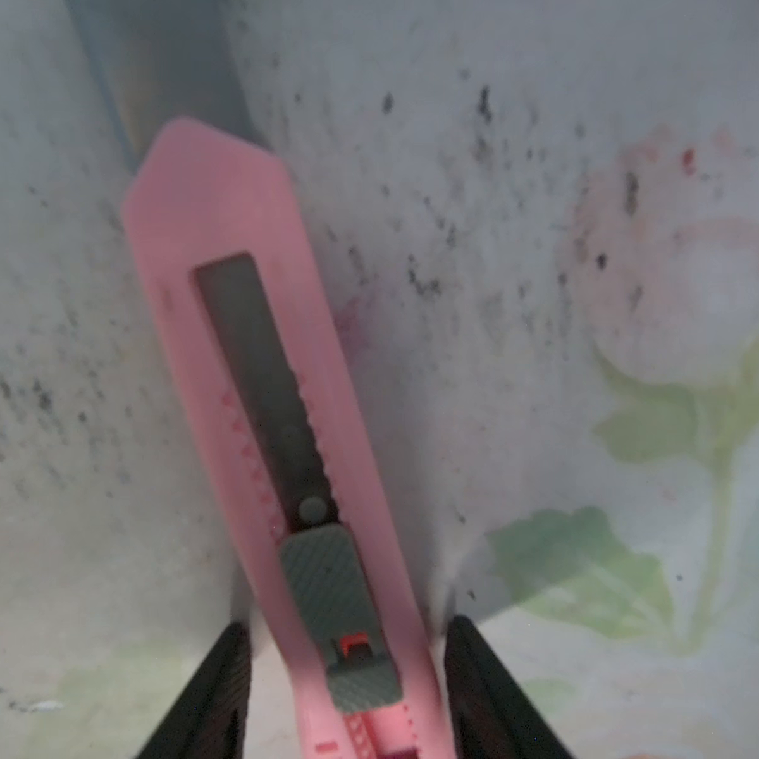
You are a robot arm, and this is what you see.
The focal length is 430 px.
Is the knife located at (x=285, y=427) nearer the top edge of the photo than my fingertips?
Yes
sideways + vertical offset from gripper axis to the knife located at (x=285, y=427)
0.9 centimeters to the left; 4.8 centimeters up
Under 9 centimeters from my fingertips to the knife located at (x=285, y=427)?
Yes
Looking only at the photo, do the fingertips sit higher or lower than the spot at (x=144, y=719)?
Higher
